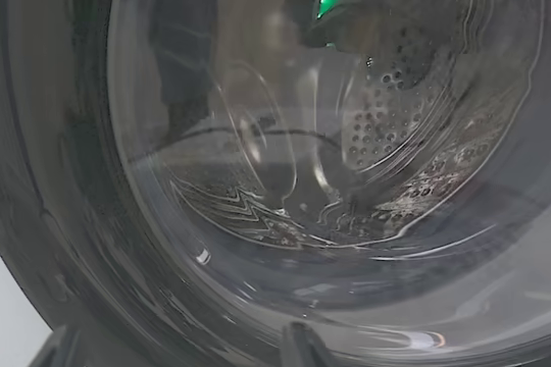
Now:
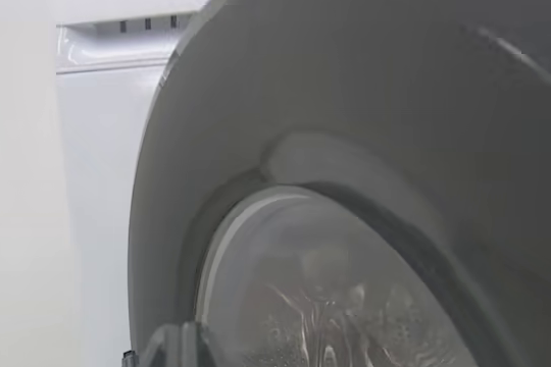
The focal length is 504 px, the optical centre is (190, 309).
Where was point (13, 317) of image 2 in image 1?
out of view
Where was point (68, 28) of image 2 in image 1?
out of view
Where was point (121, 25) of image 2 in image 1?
out of view
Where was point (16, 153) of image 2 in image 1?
out of view
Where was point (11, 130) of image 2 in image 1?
out of view
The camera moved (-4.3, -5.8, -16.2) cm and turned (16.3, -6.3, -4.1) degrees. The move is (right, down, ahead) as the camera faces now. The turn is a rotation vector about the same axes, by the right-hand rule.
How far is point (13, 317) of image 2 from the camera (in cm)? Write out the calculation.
In image 1: out of view, so can't triangulate
Depth by eye: about 119.3 cm
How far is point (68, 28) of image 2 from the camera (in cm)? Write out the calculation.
In image 1: out of view, so can't triangulate
Depth by eye: about 43.7 cm
